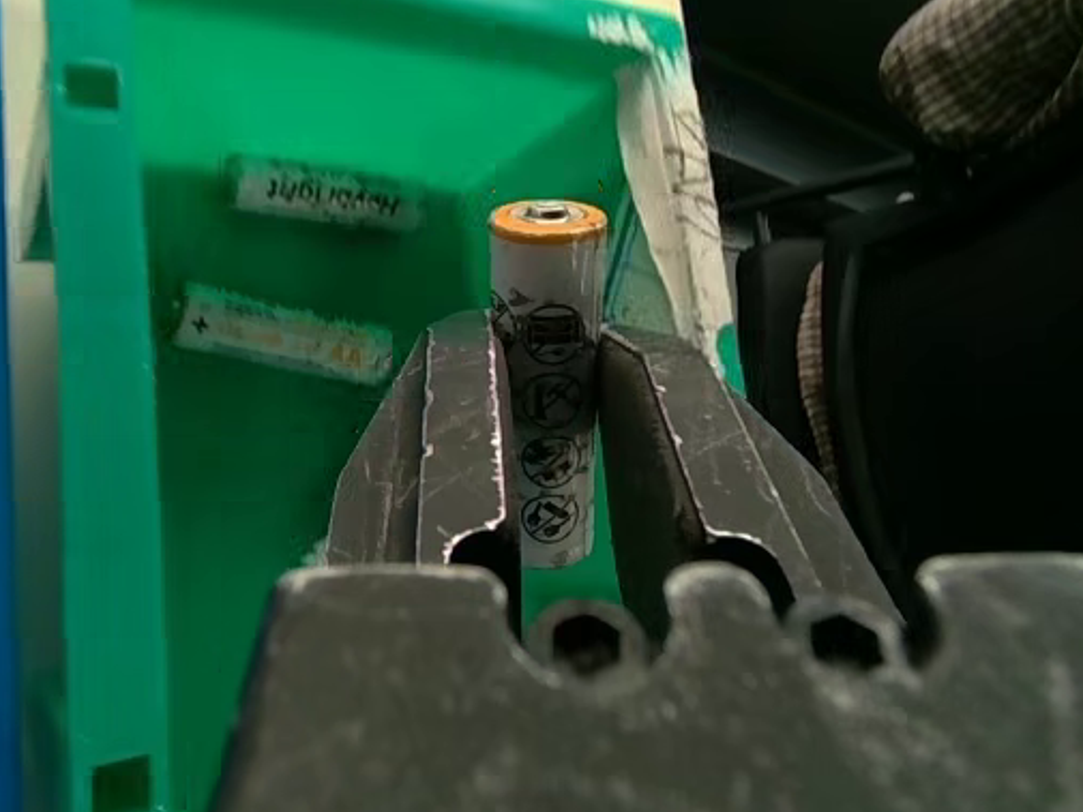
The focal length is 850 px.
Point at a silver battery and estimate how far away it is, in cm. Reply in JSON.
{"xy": [545, 243], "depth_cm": 9.6}
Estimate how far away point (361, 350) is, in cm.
20.8
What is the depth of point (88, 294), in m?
0.11
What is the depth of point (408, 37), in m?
0.17
